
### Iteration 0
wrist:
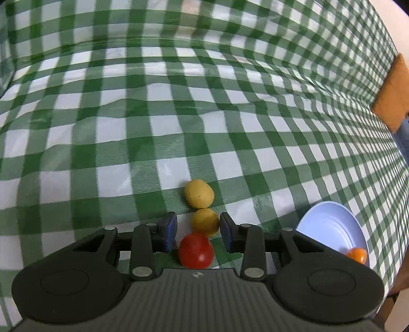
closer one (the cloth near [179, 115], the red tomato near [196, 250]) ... red tomato
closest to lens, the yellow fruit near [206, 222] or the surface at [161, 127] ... yellow fruit near [206, 222]
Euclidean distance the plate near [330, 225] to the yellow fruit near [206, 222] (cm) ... 19

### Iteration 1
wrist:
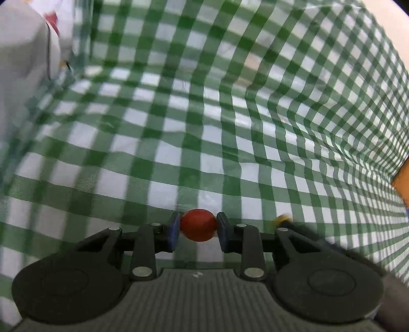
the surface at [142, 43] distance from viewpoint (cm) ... 29
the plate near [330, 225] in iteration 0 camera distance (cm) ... 21
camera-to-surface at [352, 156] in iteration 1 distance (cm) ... 49
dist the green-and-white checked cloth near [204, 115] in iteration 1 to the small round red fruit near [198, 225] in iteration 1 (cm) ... 22
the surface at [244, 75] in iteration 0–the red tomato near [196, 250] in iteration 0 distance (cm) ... 30
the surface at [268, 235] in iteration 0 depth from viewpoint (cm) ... 10
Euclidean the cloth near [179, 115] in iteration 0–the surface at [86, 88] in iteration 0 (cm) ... 13
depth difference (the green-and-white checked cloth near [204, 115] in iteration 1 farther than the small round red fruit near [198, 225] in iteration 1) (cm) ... 18
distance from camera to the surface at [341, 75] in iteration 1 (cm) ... 34
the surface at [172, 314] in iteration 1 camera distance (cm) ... 4
